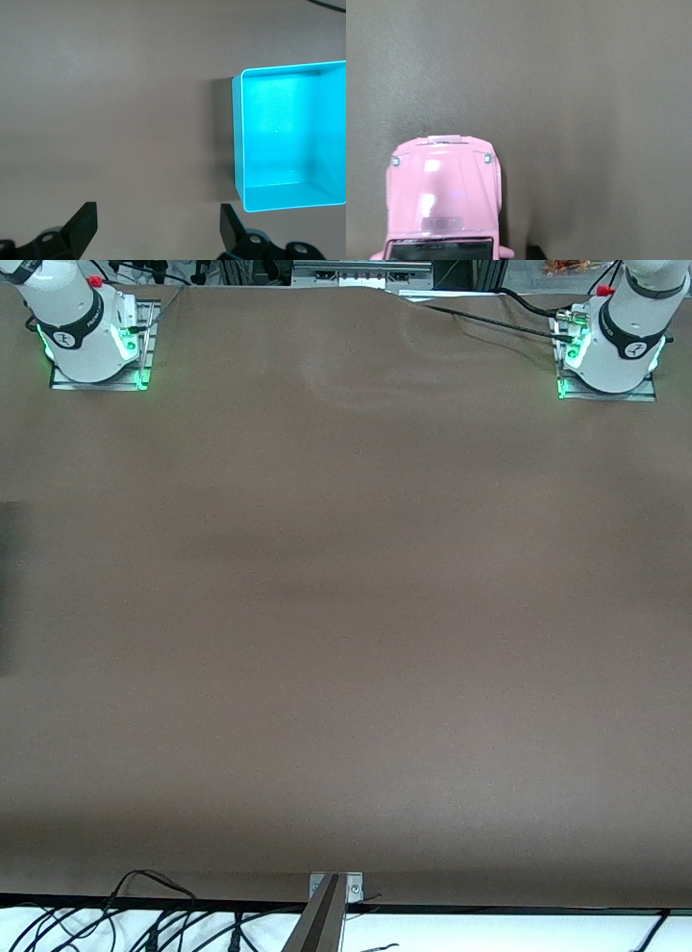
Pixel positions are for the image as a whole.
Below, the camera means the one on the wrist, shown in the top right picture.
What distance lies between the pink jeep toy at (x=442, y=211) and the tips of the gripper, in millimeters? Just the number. 64
